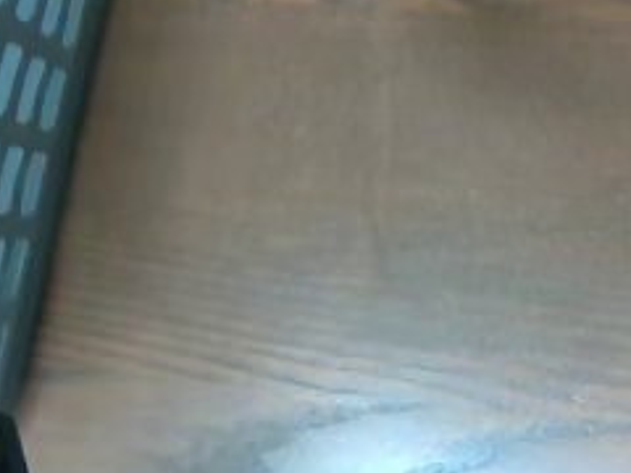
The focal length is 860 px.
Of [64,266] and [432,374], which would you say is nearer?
[432,374]

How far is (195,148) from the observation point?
1.362ft

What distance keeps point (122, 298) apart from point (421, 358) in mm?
144

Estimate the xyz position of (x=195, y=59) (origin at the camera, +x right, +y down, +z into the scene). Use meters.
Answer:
(-0.056, -0.086, 0.417)

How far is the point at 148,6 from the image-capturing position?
42.3cm

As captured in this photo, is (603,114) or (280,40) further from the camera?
(280,40)

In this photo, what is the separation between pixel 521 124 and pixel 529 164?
0.061ft

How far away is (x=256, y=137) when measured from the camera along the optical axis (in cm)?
40.9

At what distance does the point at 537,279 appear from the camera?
0.381 metres

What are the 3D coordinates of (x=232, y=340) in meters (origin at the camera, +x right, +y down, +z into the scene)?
(-0.036, 0.047, 0.408)

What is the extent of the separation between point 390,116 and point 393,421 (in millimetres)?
139

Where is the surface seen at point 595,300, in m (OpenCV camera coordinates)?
(0.126, 0.029, 0.375)

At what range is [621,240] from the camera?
0.373 m

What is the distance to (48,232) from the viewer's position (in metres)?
0.412

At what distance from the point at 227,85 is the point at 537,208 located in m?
0.158

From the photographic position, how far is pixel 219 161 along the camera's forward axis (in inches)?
16.24

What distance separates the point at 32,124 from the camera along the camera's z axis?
360 millimetres

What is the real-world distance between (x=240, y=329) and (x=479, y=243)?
0.385 ft

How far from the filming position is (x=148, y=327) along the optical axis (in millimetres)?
417

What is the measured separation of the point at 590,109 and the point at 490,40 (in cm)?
5.6
